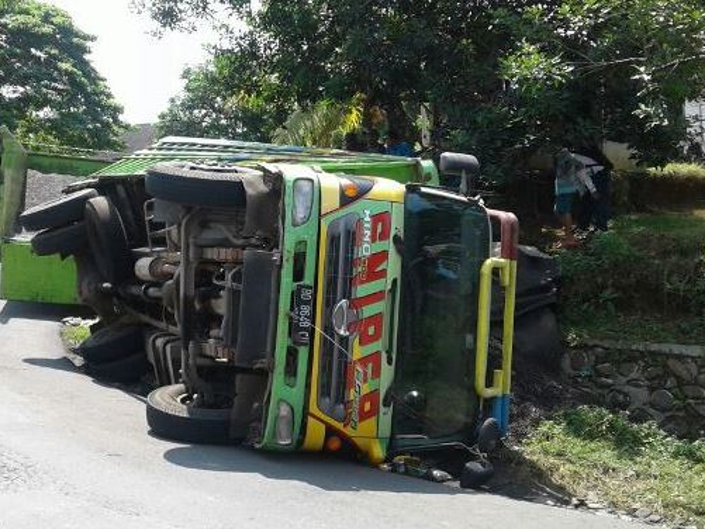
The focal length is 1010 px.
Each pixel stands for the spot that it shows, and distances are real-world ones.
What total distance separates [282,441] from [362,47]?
724cm

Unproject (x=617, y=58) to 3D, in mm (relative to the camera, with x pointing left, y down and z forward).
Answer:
(-2991, -2331, 11309)

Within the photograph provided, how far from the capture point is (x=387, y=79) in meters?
12.9

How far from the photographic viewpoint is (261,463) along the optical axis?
6.44 m

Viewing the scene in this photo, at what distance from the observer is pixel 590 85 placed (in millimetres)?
11823

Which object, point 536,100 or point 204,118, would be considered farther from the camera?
point 204,118

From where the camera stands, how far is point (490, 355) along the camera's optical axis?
824 centimetres

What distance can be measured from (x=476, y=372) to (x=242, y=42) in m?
9.19

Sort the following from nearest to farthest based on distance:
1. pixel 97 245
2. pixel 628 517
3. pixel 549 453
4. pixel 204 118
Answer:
pixel 628 517
pixel 549 453
pixel 97 245
pixel 204 118

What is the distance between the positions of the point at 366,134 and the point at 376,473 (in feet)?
28.8

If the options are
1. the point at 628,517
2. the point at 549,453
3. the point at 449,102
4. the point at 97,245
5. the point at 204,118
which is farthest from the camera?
the point at 204,118

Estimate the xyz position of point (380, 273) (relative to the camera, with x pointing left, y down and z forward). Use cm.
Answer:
(-18, 6, 649)

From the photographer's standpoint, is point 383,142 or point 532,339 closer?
point 532,339

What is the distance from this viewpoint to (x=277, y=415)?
6342 mm

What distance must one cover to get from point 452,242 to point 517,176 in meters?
5.68

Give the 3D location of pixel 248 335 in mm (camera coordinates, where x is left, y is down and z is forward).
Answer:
(656, 449, 6397)

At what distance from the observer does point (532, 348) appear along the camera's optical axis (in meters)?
9.62

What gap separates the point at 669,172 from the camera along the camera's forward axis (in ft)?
50.1

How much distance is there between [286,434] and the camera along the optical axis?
250 inches

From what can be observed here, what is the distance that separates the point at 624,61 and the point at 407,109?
174 inches

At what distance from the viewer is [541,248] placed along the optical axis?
38.2 feet

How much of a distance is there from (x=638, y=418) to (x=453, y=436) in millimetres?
3271

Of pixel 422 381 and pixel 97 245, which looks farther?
pixel 97 245
